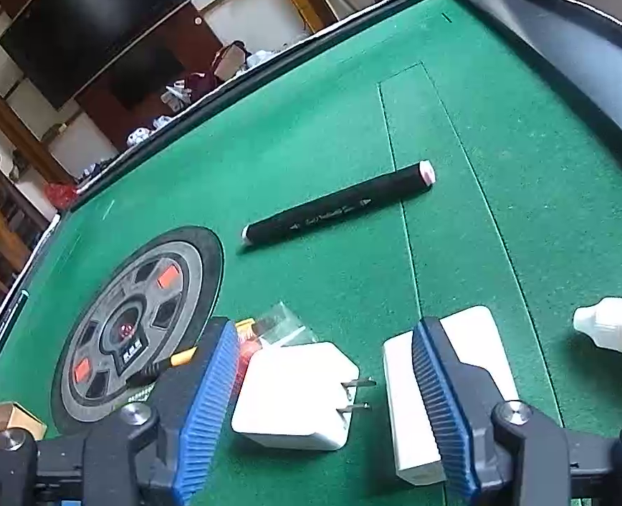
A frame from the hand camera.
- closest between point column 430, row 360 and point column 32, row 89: Point column 430, row 360.
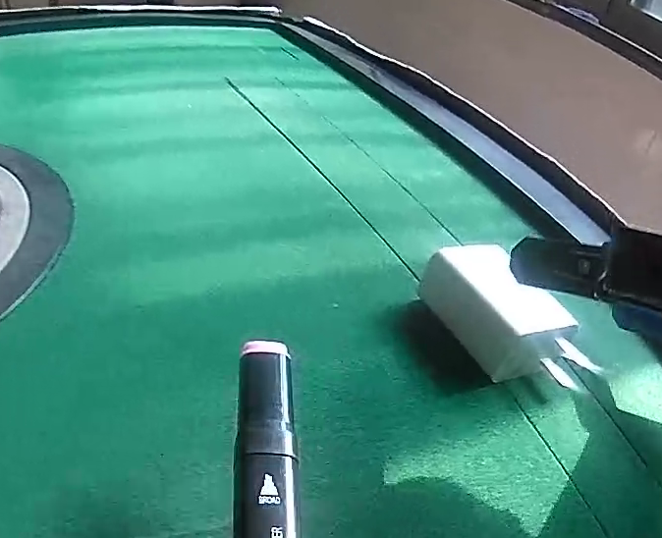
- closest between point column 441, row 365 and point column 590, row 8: Point column 441, row 365.
